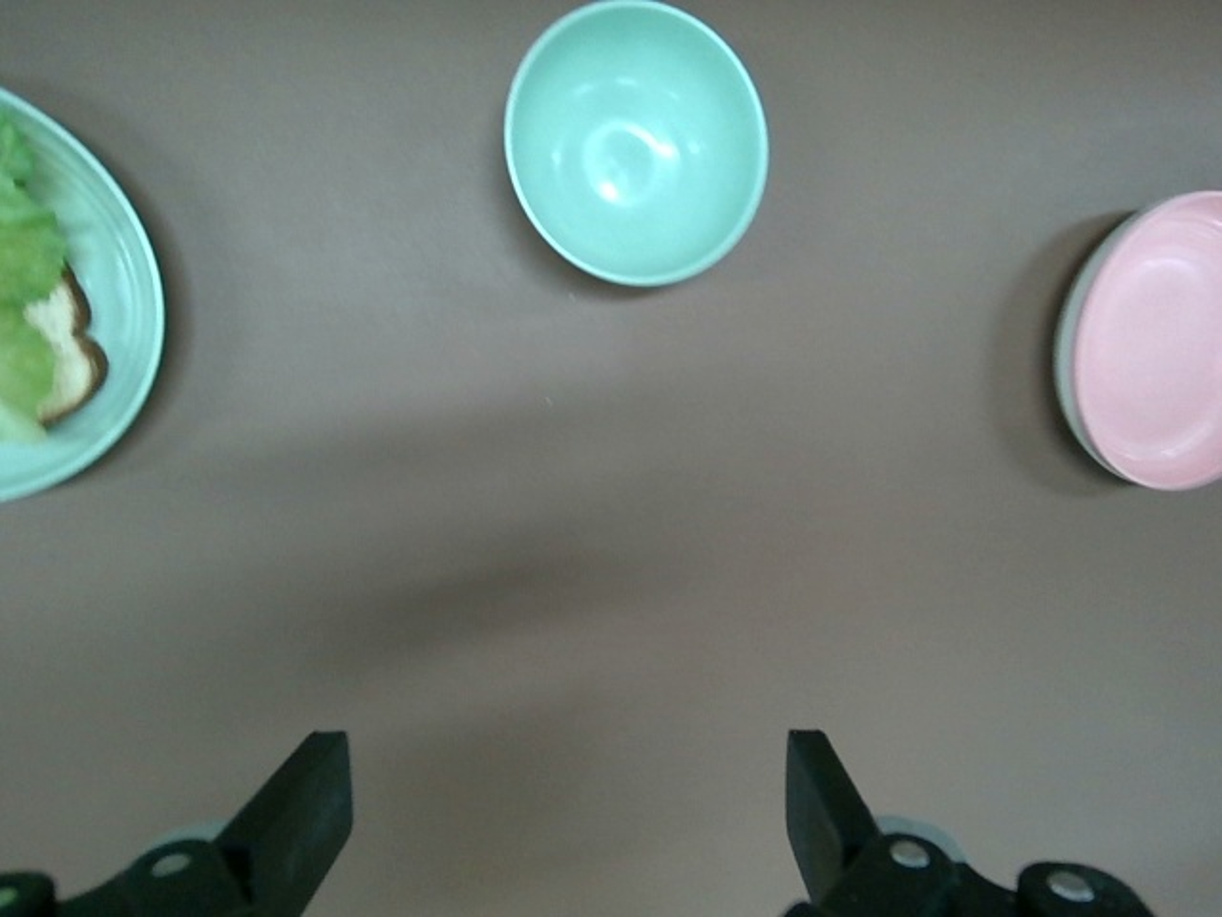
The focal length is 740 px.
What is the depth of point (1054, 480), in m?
0.53
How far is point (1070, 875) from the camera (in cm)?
9.6
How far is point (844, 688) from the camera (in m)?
0.52
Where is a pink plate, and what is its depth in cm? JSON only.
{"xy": [1156, 344], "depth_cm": 51.6}
